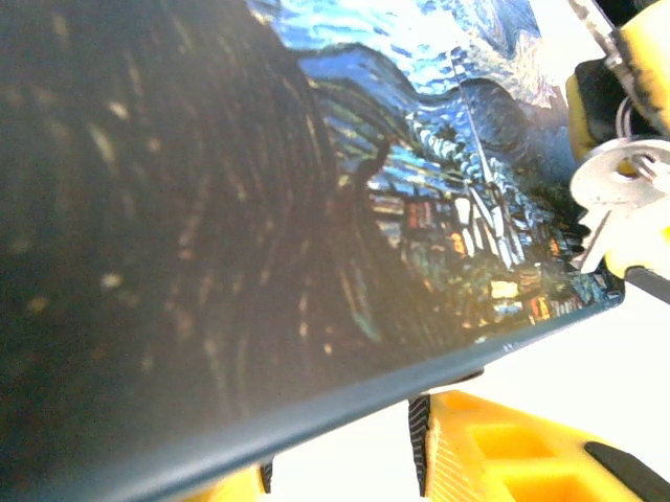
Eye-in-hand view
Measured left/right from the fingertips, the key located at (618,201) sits 4.3 cm to the right.
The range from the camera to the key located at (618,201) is 6.4 cm.
